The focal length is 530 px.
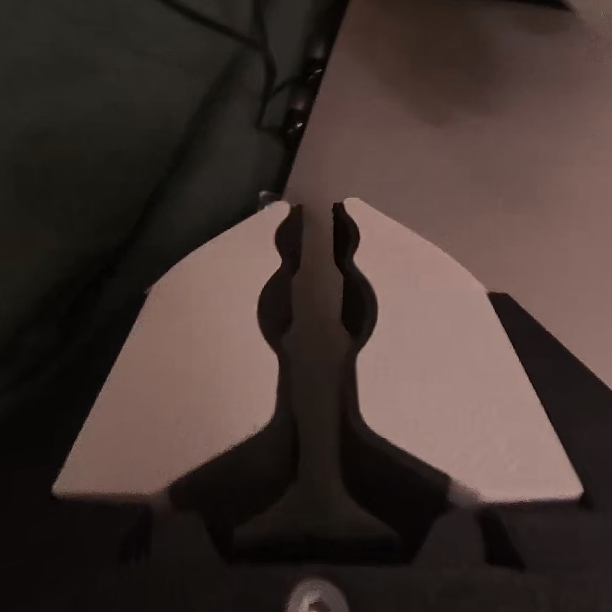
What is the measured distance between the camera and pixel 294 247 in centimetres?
11.8

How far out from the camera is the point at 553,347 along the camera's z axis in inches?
3.34

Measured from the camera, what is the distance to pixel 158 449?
0.07 m

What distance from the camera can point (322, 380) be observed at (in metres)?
0.17

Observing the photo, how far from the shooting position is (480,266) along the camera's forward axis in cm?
16.2

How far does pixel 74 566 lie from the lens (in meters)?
0.06

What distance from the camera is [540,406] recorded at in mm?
76

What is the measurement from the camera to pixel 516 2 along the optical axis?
167 millimetres
